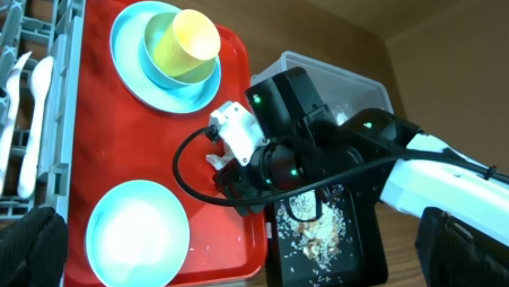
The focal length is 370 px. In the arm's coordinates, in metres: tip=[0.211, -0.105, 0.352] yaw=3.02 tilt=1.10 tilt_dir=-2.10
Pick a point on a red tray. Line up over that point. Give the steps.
Red tray: at (130, 136)
Spot straight below the gripper: (8, 273)
Offset right in the image ≈ 0.096 m
Offset up in the image ≈ 0.167 m
Image right, in the arm's axes = (cos(yaw), sin(yaw)) = (cos(3.02), sin(3.02)) = (-0.993, 0.121)
Image up, in the arm's axes = (-sin(yaw), cos(yaw)) = (-0.121, -0.993)
Move = offset right × image right + offset up × image up = 0.096 × (-0.993, 0.121) + 0.167 × (-0.121, -0.993) = (-0.116, -0.154) m
Target = tip + move = (0.211, -0.105) + (-0.116, -0.154) = (0.095, -0.259) m
Distance to move = √((-0.116)² + (-0.154)²) = 0.193 m
Lined up to begin with (within 0.02 m)? 0.193 ≥ 0.02, so no
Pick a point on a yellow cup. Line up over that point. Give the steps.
Yellow cup: at (190, 43)
Spot straight below the gripper: (8, 273)
Offset right in the image ≈ 0.123 m
Offset up in the image ≈ 0.274 m
Image right, in the arm's axes = (cos(yaw), sin(yaw)) = (cos(3.02), sin(3.02)) = (-0.993, 0.121)
Image up, in the arm's axes = (-sin(yaw), cos(yaw)) = (-0.121, -0.993)
Move = offset right × image right + offset up × image up = 0.123 × (-0.993, 0.121) + 0.274 × (-0.121, -0.993) = (-0.155, -0.257) m
Target = tip + move = (0.211, -0.105) + (-0.155, -0.257) = (0.056, -0.362) m
Distance to move = √((-0.155)² + (-0.257)²) = 0.300 m
Lined up to begin with (within 0.02 m)? 0.300 ≥ 0.02, so no
